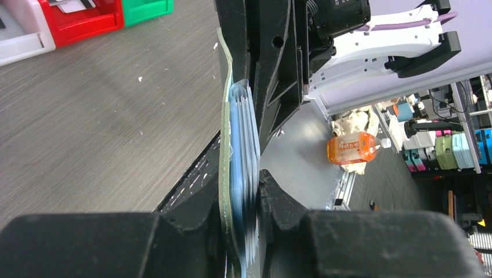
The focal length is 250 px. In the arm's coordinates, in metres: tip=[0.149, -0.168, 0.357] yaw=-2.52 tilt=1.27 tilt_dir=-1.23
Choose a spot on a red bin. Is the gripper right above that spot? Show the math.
Red bin: at (87, 20)
Where the gripper would land: (97, 197)
Gap right in the image ≈ -0.066 m
Gap up in the image ≈ 0.265 m
Image right, in the arm's axes = (cos(yaw), sin(yaw)) = (cos(-2.52), sin(-2.52)) = (-0.813, -0.582)
Image up, in the arm's axes = (-sin(yaw), cos(yaw)) = (0.582, -0.813)
Move = gap right * image right + gap up * image up = -0.066 * (-0.813, -0.582) + 0.265 * (0.582, -0.813) = (0.208, -0.177) m
Target = tip + move = (0.149, -0.168) + (0.208, -0.177) = (0.357, -0.345) m
Length of the move = sqrt(0.208^2 + (-0.177)^2) = 0.273 m
Lined up (within 0.02 m)? 0.273 >= 0.02, so no
